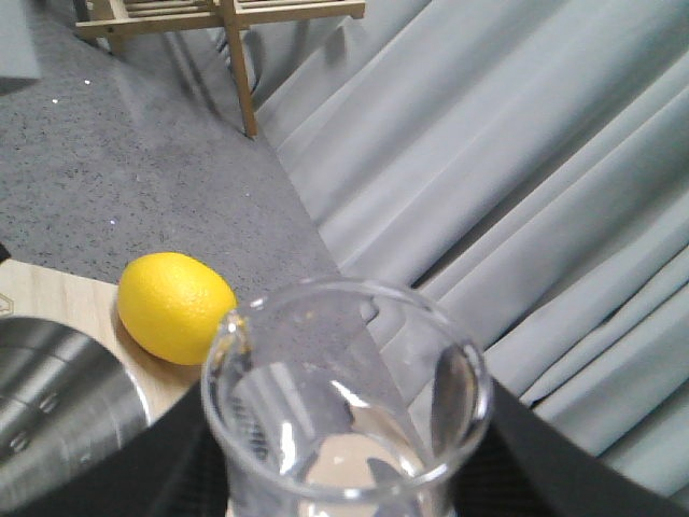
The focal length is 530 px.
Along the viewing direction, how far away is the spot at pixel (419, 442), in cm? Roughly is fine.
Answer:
12 centimeters
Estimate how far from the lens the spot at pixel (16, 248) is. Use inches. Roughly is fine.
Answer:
14 inches
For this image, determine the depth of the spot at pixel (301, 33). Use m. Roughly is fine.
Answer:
0.96 meters
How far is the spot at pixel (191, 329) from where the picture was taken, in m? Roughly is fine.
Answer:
0.32 meters
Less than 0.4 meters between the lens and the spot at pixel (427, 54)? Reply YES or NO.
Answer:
NO
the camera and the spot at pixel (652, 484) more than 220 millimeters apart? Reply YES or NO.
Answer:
YES
